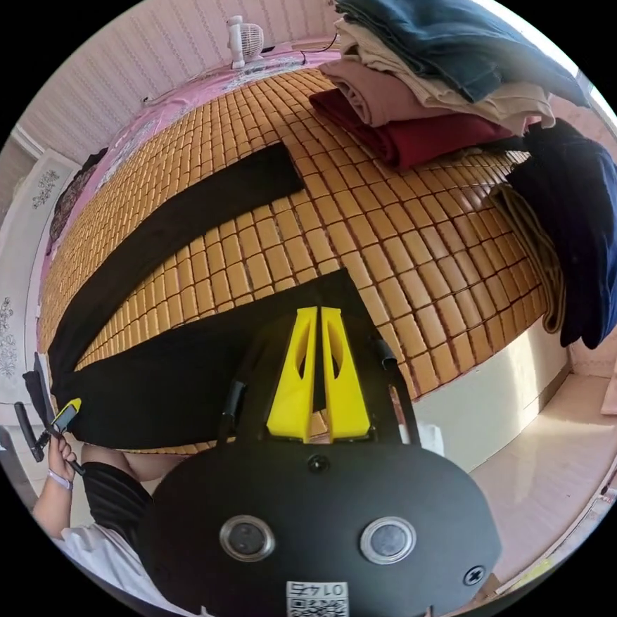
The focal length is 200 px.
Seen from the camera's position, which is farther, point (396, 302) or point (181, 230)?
point (181, 230)

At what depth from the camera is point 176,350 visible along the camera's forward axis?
211mm

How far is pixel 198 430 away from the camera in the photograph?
0.632 ft

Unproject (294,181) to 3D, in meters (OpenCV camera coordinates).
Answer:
(-0.020, -0.162, 0.223)

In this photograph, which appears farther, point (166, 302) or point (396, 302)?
point (166, 302)

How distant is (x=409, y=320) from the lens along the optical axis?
177mm

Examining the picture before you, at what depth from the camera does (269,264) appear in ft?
0.688

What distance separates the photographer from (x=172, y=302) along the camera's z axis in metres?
0.224

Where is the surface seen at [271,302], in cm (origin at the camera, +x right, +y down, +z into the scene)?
(-3.9, -0.6, 20.2)

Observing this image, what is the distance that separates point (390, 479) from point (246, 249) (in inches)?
9.15

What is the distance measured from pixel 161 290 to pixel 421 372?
1.084 ft

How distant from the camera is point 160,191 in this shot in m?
0.287

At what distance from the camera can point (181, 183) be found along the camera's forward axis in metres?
0.271

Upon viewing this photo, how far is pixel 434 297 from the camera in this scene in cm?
17.5

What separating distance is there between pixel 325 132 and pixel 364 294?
0.887 feet

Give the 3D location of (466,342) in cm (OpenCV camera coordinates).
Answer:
(16.2, 3.5, 16.2)

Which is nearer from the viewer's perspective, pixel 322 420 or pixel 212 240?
pixel 322 420

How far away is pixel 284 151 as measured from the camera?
9.35 inches

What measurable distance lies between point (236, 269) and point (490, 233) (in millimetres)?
317

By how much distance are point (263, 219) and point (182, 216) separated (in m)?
0.140

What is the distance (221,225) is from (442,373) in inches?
12.17
